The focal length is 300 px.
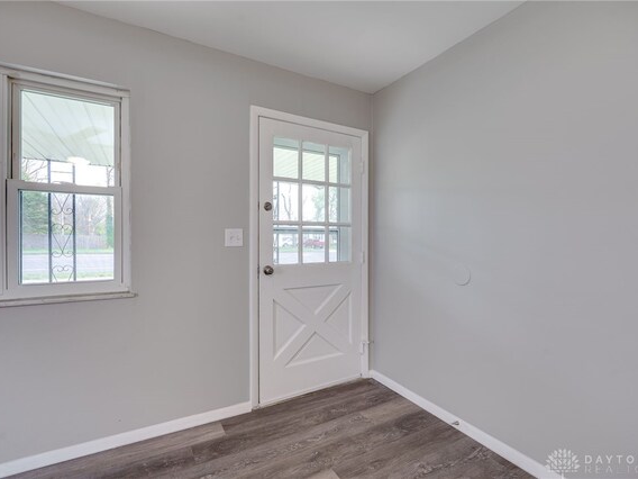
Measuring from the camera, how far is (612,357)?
135cm

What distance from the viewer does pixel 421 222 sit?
225cm

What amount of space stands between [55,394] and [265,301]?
127 centimetres

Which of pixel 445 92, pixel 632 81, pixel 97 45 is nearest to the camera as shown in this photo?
pixel 632 81

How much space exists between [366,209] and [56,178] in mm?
2142

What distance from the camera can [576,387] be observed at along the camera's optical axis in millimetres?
1459

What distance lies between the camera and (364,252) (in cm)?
265

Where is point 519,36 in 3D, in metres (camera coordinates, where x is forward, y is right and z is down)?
(1.66, 1.09, -1.10)

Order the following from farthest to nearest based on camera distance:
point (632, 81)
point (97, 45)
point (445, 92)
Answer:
point (445, 92) > point (97, 45) > point (632, 81)

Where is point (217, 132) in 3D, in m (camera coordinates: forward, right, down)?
(2.01, -0.69, -0.73)

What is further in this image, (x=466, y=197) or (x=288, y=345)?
(x=288, y=345)

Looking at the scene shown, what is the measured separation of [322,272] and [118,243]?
4.73 feet

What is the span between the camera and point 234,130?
2.07m

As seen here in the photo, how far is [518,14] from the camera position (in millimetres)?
1660

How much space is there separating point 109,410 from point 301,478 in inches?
46.3

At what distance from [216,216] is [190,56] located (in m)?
1.05

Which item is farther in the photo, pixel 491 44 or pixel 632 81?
pixel 491 44

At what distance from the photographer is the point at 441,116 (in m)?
2.10

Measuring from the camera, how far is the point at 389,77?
2.38 meters

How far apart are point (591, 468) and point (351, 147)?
7.83ft

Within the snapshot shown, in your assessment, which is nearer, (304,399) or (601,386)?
(601,386)

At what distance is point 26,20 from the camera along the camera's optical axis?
152 cm

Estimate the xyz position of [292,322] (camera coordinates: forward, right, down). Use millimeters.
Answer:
(2329, -210, 645)
